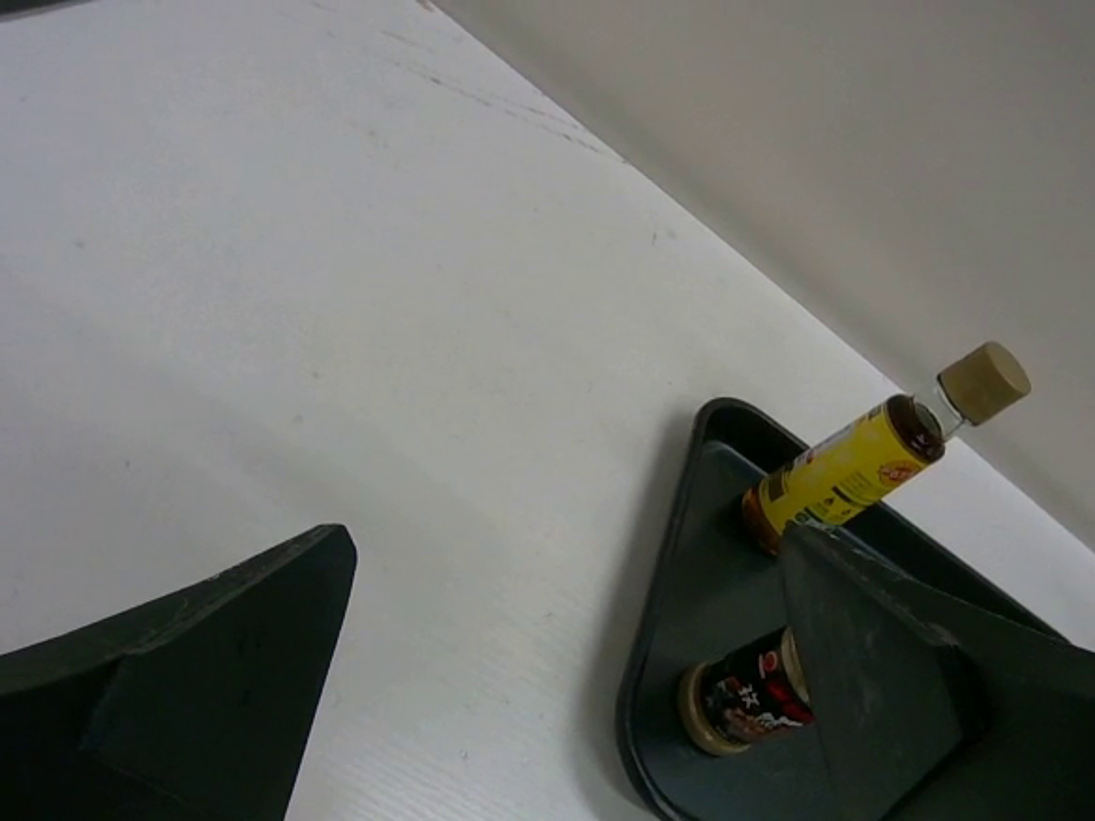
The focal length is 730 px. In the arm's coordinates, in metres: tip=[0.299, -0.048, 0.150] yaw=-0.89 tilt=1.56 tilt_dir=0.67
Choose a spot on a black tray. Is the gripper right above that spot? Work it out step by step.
Black tray: at (760, 806)
Going straight down, the gripper lands at: (342, 731)
Error right in the image ≈ 0.183 m
Error up in the image ≈ -0.001 m
Image right, in the arm's axes = (cos(yaw), sin(yaw)) = (cos(-0.89), sin(-0.89)) = (0.629, -0.777)
Image up, in the arm's axes = (-sin(yaw), cos(yaw)) = (0.777, 0.629)
Move = error right · image right + error up · image up = 0.183 · (0.629, -0.777) + (-0.001) · (0.777, 0.629) = (0.114, -0.143) m
New position = tip + move = (0.299, -0.048) + (0.114, -0.143) = (0.413, -0.191) m
Length of the move = √(0.114² + (-0.143)²) = 0.183 m
Lined up (within 0.02 m)? 0.183 ≥ 0.02, so no
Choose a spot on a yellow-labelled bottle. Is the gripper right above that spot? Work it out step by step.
Yellow-labelled bottle: at (855, 467)
Going straight down, the gripper lands at: (342, 731)
Error right in the image ≈ 0.192 m
Error up in the image ≈ 0.134 m
Image right, in the arm's axes = (cos(yaw), sin(yaw)) = (cos(-0.89), sin(-0.89)) = (0.629, -0.777)
Image up, in the arm's axes = (-sin(yaw), cos(yaw)) = (0.777, 0.629)
Move = error right · image right + error up · image up = 0.192 · (0.629, -0.777) + 0.134 · (0.777, 0.629) = (0.225, -0.065) m
New position = tip + move = (0.299, -0.048) + (0.225, -0.065) = (0.524, -0.113) m
Length of the move = √(0.225² + (-0.065)²) = 0.234 m
Lined up (within 0.02 m)? 0.234 ≥ 0.02, so no
